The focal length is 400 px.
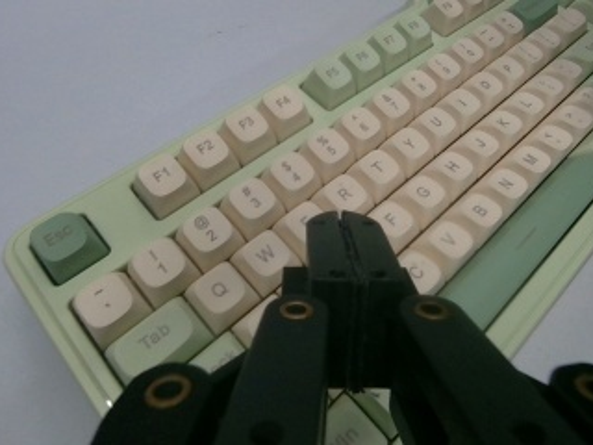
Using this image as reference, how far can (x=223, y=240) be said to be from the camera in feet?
0.437

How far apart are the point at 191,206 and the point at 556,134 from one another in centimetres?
15.5

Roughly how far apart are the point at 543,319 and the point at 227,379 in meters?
0.143

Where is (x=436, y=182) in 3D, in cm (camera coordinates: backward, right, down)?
(-15.4, 5.4, -1.5)

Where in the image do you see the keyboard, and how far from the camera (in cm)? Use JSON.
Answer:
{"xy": [423, 156], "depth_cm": 16.1}

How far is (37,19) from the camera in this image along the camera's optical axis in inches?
9.93

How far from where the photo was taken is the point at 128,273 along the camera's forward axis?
0.131 m

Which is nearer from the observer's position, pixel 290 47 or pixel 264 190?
pixel 264 190

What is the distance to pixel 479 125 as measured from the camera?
17.5cm

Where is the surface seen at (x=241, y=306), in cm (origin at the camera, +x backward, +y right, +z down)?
(-12.6, -1.7, 2.6)

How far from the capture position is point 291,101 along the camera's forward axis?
0.540 feet

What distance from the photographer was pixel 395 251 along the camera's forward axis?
14.2 cm

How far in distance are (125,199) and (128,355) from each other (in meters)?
0.058

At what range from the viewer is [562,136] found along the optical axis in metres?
0.171

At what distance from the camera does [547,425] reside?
4.6cm

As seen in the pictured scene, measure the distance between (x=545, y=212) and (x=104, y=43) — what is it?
25.1cm

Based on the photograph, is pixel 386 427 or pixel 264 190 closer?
pixel 386 427

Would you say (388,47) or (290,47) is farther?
(290,47)
